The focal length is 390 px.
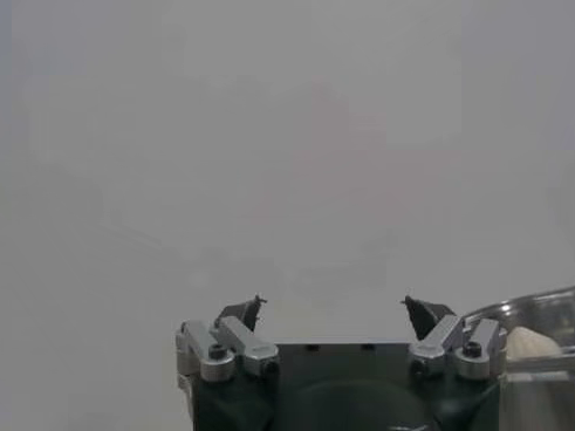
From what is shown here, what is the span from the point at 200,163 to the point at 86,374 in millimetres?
373

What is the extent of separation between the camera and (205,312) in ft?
2.049

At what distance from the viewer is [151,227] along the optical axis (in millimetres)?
621

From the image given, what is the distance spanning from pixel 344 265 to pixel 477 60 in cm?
42.0

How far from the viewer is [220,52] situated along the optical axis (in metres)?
0.617

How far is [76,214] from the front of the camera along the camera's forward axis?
61.4 centimetres

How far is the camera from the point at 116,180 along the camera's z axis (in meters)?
0.616

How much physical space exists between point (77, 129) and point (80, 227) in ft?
0.496

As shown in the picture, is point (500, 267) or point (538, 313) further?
point (500, 267)

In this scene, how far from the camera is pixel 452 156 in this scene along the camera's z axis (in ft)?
2.140

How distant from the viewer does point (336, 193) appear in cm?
63.9

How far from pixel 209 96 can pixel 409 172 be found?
1.159ft

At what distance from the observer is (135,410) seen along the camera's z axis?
0.618 m

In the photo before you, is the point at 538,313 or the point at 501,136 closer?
the point at 538,313

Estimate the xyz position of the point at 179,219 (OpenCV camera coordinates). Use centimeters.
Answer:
(-17.0, 0.7, 62.3)

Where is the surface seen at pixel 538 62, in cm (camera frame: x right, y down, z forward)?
(44.2, -26.9, 64.7)

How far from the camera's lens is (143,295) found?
62.0 centimetres

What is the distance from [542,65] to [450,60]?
173mm

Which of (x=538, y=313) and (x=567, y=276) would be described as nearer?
(x=538, y=313)

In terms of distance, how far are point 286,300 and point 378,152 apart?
291mm

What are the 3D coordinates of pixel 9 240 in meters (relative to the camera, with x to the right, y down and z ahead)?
(-0.419, 0.038, 0.607)
